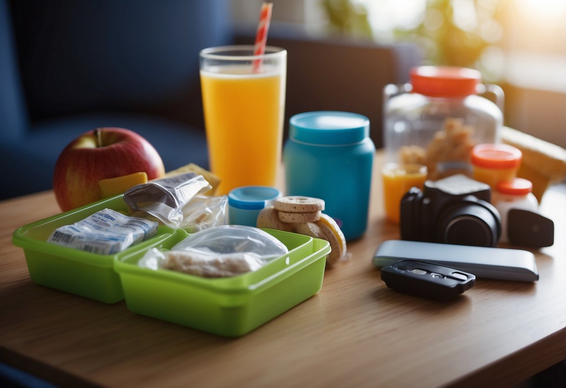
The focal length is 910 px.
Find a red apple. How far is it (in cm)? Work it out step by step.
Pixel: (101, 163)
Endpoints: (53, 183), (150, 144)
Apparent size = sqrt((150 - 53)**2 + (183 - 144)**2) = 105 px
Physical size ~ 8.1 cm
Distance from the camera = focal length * physical size / apparent size = 910 * 8.1 / 105 = 70.2 cm
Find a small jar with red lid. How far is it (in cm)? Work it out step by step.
Pixel: (441, 118)
Endpoints: (384, 140), (502, 95)
Apparent size = sqrt((502 - 384)**2 + (140 - 95)**2) = 126 px
Physical size ~ 11.4 cm
Distance from the camera = focal length * physical size / apparent size = 910 * 11.4 / 126 = 82.3 cm
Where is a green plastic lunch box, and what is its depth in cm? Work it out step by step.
Pixel: (173, 286)
Endpoints: (12, 240), (316, 292)
Apparent size = sqrt((316 - 12)**2 + (292 - 240)**2) = 308 px
Physical size ~ 19.6 cm
Distance from the camera = focal length * physical size / apparent size = 910 * 19.6 / 308 = 57.9 cm
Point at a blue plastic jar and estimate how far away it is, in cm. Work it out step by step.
Pixel: (331, 164)
Endpoints: (313, 112), (358, 237)
Apparent size = sqrt((358 - 313)**2 + (237 - 112)**2) = 133 px
Physical size ~ 10.1 cm
Distance from the camera = focal length * physical size / apparent size = 910 * 10.1 / 133 = 69.1 cm
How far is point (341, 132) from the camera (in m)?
0.683
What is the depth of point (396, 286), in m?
0.611
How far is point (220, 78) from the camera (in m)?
0.775
